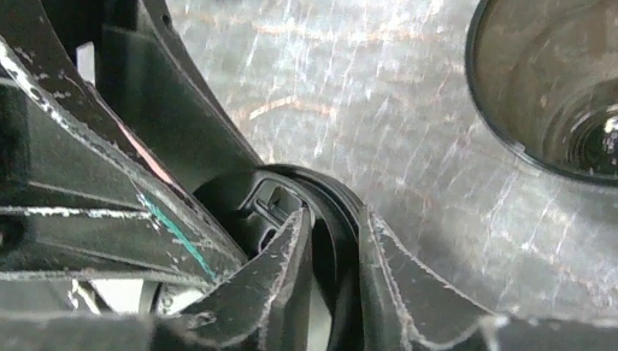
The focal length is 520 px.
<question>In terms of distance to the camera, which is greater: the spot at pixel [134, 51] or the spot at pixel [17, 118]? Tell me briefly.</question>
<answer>Probably the spot at pixel [134, 51].</answer>
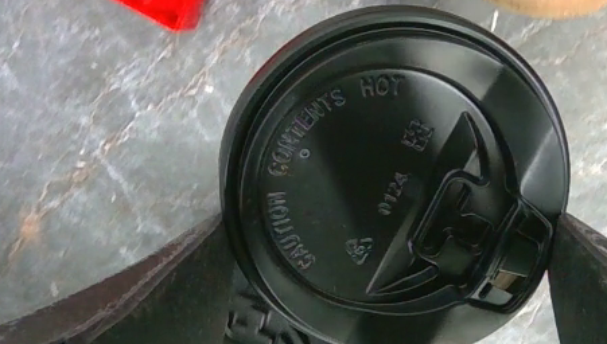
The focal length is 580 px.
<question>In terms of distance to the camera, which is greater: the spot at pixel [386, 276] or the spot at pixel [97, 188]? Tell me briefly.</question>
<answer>Probably the spot at pixel [97, 188].</answer>
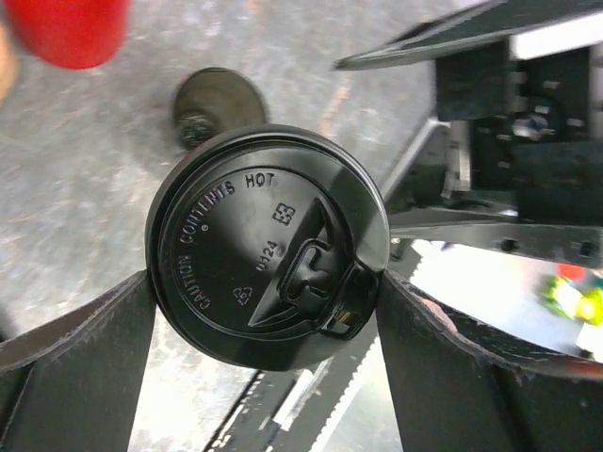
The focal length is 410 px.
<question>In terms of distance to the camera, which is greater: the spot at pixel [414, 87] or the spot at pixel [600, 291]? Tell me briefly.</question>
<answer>Probably the spot at pixel [600, 291].</answer>
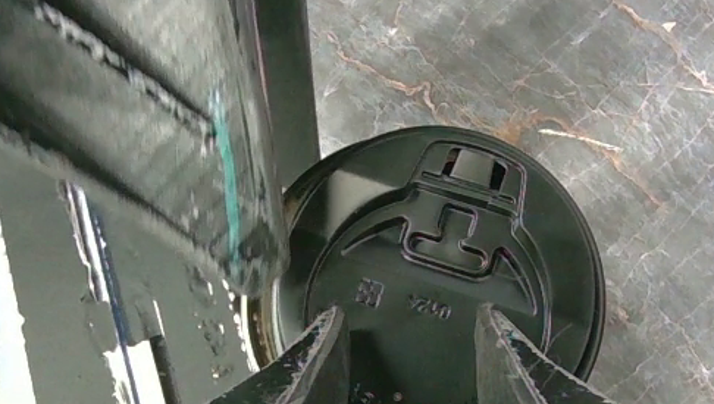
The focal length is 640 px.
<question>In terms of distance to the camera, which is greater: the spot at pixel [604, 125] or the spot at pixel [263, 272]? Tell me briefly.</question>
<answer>Probably the spot at pixel [604, 125].</answer>
